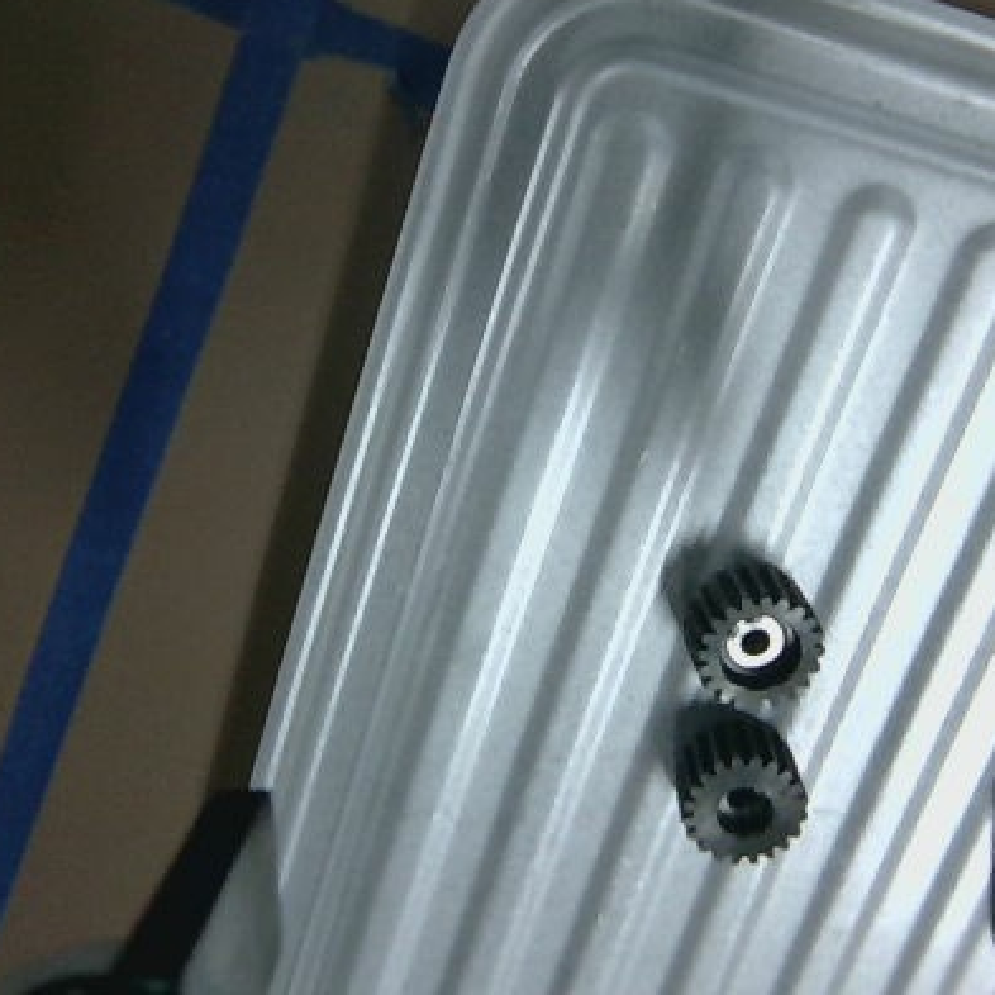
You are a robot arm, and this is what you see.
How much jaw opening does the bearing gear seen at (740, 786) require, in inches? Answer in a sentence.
Width-wise, the bearing gear seen at (740, 786) comes in at 0.8 inches.
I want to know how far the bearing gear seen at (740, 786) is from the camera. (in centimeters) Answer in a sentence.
From the viewpoint of this photo, the bearing gear seen at (740, 786) is 19.8 centimeters away.
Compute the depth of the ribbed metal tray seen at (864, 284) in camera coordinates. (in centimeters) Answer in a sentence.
Looking through the camera, the ribbed metal tray seen at (864, 284) is about 18.8 centimeters away.
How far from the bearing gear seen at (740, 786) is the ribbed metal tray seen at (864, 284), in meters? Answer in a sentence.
As the crow flies, the ribbed metal tray seen at (864, 284) to the bearing gear seen at (740, 786) is 0.086 meters.
